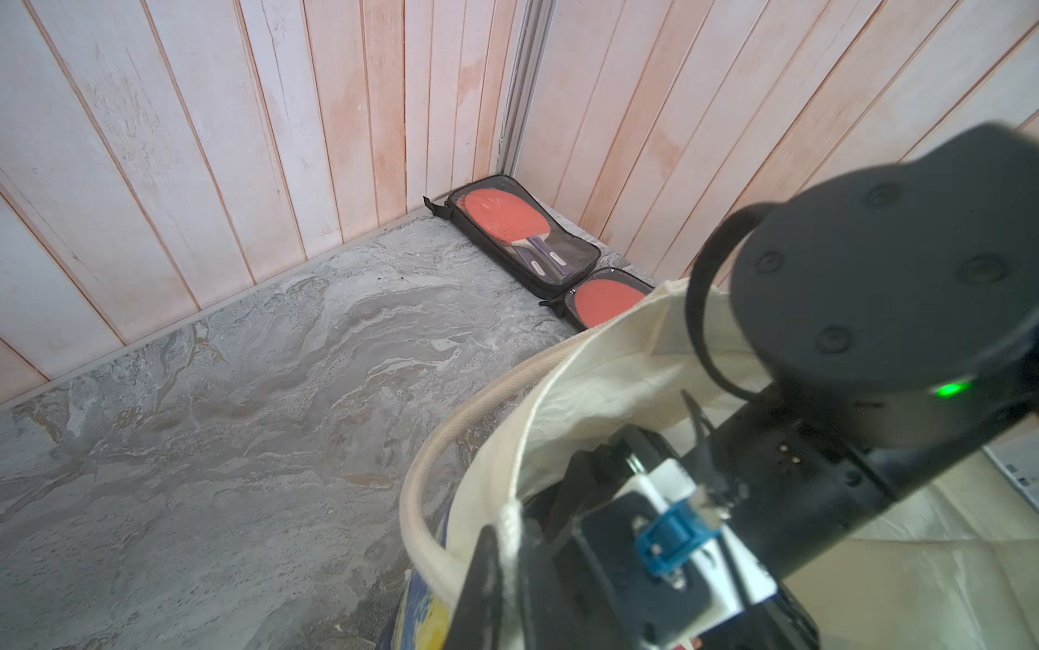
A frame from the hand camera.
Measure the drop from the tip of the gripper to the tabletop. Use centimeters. Approx. 29.0 cm
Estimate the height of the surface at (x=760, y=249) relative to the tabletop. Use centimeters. Approx. 34.3 cm
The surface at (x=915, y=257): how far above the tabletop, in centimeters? Approx. 36.1 cm
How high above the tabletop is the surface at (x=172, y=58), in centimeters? Approx. 22.3 cm
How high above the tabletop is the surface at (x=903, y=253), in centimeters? Approx. 36.0 cm
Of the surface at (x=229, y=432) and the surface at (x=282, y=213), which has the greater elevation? The surface at (x=282, y=213)
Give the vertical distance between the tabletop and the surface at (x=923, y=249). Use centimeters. Approx. 36.2 cm
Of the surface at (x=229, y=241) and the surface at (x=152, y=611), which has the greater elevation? The surface at (x=229, y=241)
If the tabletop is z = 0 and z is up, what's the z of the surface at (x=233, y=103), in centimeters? Approx. 18.3 cm
